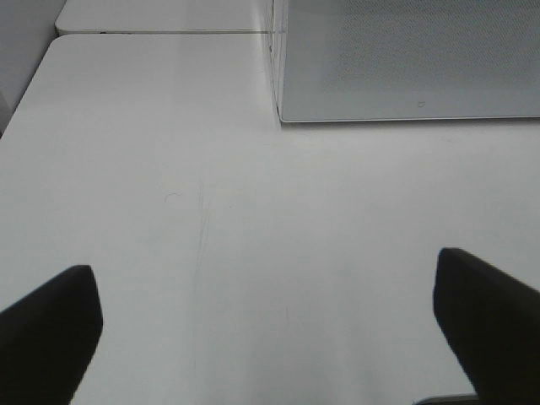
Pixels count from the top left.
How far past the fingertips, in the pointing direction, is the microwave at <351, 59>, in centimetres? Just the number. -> 38.0
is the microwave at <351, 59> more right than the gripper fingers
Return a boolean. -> true
